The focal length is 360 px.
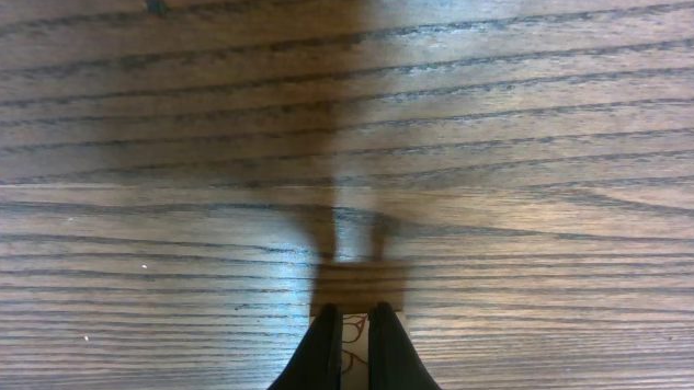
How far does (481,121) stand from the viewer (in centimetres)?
8.4

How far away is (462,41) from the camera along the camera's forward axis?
0.075m

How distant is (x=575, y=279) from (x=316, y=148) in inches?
3.68

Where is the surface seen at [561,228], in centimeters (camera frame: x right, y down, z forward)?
(6.2, 1.0, 10.2)

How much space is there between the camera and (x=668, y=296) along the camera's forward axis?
120 millimetres

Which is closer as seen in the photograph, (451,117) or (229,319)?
(451,117)

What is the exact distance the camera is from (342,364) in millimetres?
99

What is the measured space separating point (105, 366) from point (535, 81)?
155 millimetres

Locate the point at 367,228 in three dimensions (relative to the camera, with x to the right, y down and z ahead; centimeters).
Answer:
(0.6, 0.9, 9.8)

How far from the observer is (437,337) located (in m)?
0.123

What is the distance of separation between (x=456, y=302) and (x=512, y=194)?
0.041 metres

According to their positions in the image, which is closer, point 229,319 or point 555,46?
point 555,46

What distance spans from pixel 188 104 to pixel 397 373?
0.069 metres

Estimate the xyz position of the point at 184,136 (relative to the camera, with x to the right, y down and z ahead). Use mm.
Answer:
(-37, -13, 82)

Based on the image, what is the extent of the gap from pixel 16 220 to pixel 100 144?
34mm

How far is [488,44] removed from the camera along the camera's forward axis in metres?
0.075

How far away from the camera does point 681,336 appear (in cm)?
13.2

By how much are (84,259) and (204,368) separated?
0.182 feet

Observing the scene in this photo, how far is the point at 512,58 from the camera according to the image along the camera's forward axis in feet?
0.253

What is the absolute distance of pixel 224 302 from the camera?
10.8 cm

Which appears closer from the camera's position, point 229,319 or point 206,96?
point 206,96
